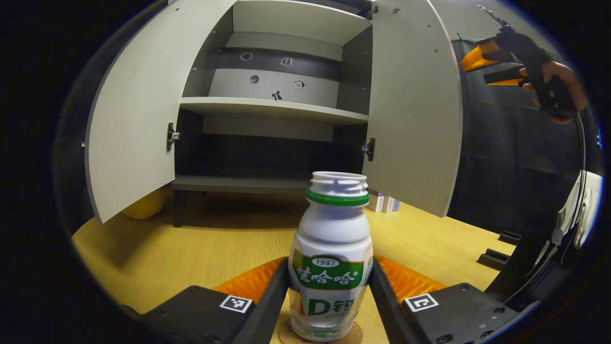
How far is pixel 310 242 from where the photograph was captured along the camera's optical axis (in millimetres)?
97

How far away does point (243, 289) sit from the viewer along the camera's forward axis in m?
0.084

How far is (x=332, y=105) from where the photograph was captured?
0.678m

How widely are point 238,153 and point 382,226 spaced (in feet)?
1.746

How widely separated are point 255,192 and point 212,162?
318 mm

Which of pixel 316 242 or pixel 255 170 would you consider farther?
pixel 255 170

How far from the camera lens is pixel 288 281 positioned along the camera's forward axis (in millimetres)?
114

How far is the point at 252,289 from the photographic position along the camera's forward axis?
0.279 ft

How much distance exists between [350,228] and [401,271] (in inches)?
2.22

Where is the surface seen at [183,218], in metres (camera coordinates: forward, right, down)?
(0.393, -0.328, 0.138)

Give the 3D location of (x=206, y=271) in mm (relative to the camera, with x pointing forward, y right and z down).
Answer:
(230, -172, 185)

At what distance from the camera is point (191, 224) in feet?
1.225

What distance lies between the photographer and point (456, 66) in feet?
0.570

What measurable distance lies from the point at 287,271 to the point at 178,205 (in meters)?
0.379

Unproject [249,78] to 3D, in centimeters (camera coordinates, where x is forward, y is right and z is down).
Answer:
(57.4, -21.8, -38.9)

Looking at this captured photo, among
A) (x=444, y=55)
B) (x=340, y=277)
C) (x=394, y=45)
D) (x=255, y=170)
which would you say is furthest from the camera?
(x=255, y=170)

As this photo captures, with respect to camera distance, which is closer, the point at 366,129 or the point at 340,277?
the point at 340,277

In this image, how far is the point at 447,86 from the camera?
0.201 meters

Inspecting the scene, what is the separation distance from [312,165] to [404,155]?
1.333 ft

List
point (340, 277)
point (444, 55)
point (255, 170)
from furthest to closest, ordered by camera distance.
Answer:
point (255, 170)
point (444, 55)
point (340, 277)

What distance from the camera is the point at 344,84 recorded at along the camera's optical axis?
2.010ft

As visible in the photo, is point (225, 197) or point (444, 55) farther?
point (225, 197)

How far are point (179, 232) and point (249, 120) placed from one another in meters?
0.457
